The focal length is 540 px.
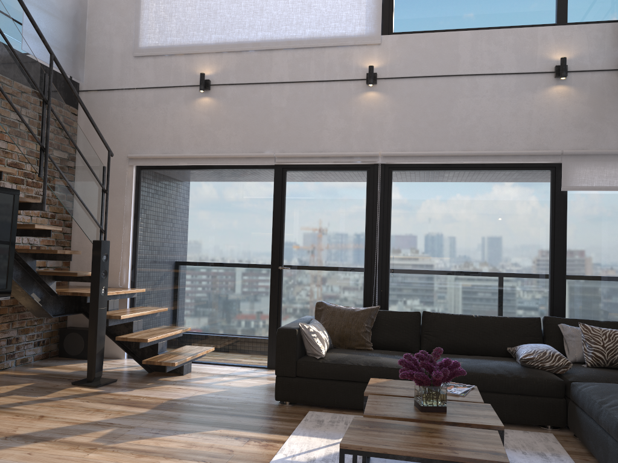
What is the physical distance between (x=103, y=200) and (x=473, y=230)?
11.1 ft

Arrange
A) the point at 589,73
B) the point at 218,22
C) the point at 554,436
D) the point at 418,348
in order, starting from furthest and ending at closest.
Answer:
the point at 218,22 → the point at 589,73 → the point at 418,348 → the point at 554,436

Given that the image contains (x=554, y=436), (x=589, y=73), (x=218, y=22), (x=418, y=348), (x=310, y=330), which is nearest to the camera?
(x=554, y=436)

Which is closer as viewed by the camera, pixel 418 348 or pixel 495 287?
pixel 418 348

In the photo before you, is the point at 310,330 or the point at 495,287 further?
the point at 495,287

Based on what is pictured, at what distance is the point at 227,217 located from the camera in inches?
217

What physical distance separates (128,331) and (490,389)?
3.30 m

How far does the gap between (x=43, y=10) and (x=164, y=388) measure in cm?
380

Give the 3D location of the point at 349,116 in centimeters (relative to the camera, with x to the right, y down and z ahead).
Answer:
(39, -121, 522)

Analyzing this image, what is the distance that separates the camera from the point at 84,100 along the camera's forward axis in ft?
19.2

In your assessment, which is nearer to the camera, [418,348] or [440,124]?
[418,348]

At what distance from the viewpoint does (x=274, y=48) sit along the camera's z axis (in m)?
5.40

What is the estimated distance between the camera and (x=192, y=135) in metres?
5.56

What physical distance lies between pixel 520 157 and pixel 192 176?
3.23 meters

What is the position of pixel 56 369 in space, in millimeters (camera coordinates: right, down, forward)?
(-2345, 1209, 4968)

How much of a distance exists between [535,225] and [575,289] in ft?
2.21

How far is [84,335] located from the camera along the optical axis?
5492mm

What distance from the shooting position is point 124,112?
573 centimetres

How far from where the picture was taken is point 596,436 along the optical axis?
9.75 feet

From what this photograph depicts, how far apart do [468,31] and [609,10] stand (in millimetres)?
1242

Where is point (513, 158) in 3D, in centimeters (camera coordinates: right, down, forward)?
(186, -74, 488)

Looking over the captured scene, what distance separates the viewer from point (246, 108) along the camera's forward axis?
17.9 feet

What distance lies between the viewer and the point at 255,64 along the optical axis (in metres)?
5.45
